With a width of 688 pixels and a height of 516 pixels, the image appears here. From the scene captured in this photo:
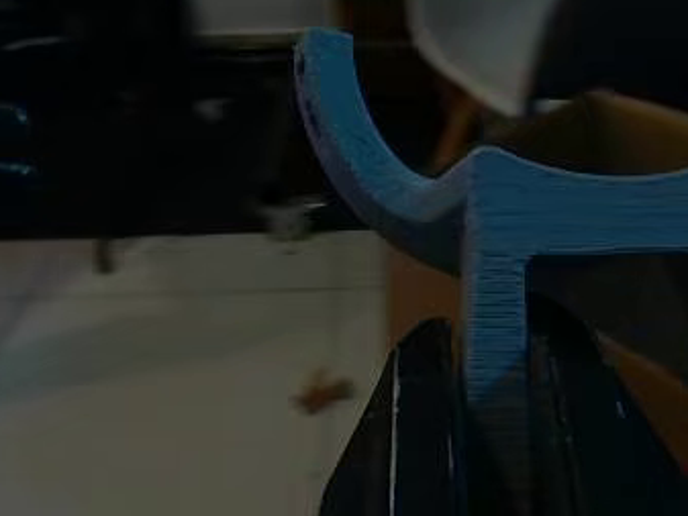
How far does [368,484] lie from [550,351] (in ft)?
0.079

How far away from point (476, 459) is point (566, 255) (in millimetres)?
25

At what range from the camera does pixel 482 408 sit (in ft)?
0.278

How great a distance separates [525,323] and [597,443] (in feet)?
0.055

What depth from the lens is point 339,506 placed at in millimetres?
78

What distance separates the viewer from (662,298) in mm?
104

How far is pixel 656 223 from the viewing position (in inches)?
3.54

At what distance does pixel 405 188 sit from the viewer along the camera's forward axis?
4.49 inches

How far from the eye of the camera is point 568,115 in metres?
0.785

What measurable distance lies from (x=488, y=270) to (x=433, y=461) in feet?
0.080

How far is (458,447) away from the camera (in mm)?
77

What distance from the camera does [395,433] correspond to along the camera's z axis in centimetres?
7.9

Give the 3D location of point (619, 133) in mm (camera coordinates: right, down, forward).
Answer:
(270, -123, 794)

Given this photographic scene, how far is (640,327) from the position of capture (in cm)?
10.7

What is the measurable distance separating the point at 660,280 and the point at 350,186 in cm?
4.5

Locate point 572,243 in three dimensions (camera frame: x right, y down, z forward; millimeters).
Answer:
(25, -2, 91)

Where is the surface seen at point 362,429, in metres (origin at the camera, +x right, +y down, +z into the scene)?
(0.002, 0.018, 0.091)
